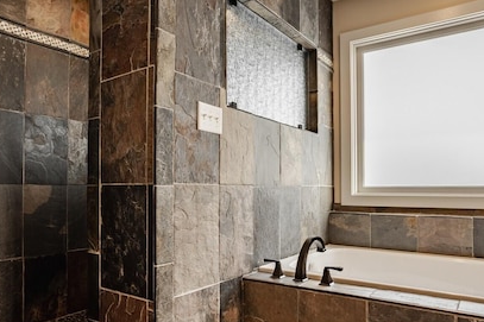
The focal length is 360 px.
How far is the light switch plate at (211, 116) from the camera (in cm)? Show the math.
Opposite edges: (210, 104), (210, 133)
Physical size ≈ 13.9 cm
Size in pixels = 133 − 104 = 29 px
Depth = focal length × physical size ÷ size in pixels = 360 × 13.9 ÷ 29 = 172.6 cm
